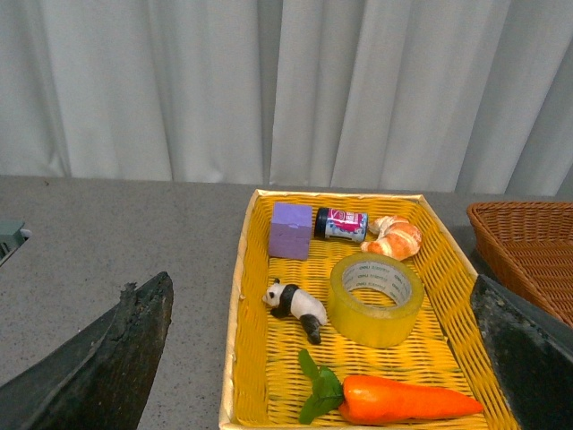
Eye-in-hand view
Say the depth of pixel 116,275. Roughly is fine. Approximately 49 centimeters.
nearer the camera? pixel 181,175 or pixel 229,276 Pixel 229,276.
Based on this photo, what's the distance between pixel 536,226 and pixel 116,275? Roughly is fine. Approximately 66 centimeters.
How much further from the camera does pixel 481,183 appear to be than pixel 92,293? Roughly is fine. Approximately 30 centimeters.
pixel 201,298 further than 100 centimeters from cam No.
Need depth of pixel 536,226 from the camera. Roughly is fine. Approximately 59 centimeters.
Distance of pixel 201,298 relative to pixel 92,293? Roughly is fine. Approximately 14 centimeters.
